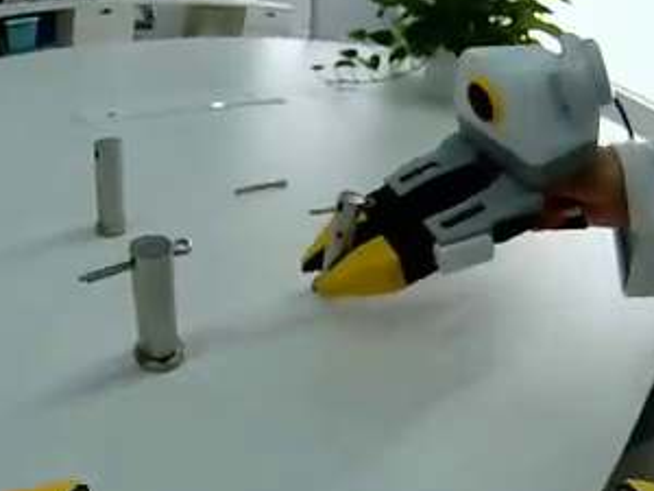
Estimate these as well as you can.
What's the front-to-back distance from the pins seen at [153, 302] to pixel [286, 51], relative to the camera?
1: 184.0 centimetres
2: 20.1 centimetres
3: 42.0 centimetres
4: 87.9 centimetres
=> 4: 87.9 centimetres
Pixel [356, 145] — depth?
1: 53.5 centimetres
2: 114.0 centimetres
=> 1: 53.5 centimetres
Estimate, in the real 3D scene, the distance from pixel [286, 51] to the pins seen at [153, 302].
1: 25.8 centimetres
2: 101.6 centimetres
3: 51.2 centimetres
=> 2: 101.6 centimetres
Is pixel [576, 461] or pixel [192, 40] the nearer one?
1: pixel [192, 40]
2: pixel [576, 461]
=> 2: pixel [576, 461]
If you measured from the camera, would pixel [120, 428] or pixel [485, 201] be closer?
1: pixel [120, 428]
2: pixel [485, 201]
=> 1: pixel [120, 428]
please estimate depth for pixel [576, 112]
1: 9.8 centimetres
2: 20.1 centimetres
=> 2: 20.1 centimetres
